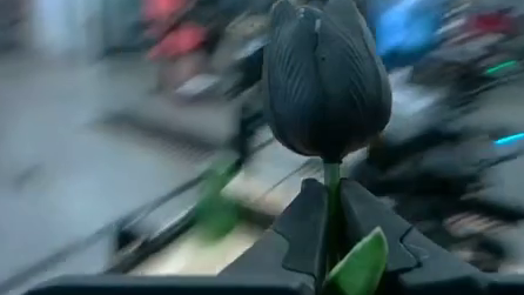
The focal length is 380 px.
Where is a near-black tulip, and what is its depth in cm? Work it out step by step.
Position in the image: (327, 73)
Edges: (262, 92), (381, 64)
Apparent span = sqrt((381 - 262)^2 + (92 - 64)^2) = 122 px
Physical span: about 3.4 cm
Depth = focal length * physical span / apparent span = 380 * 3.4 / 122 = 10.6 cm
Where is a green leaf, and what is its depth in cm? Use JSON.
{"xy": [361, 268], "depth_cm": 6.5}
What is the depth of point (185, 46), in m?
4.407
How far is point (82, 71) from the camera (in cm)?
467.8
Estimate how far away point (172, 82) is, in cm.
457.9
